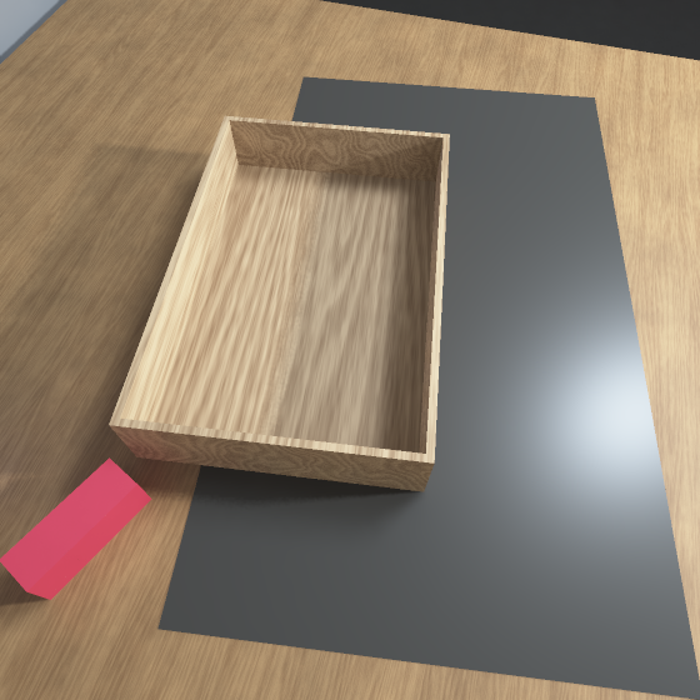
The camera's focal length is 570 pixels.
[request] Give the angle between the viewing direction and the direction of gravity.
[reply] 32°
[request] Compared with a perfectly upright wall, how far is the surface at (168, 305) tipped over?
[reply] 2°
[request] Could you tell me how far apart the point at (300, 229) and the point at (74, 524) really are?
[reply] 32.4 cm
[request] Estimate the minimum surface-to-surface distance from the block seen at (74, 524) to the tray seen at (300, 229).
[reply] 1.5 cm
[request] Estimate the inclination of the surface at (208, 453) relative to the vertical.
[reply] 0°
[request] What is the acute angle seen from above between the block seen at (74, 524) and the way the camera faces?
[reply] 39°
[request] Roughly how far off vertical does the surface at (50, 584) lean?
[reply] 0°
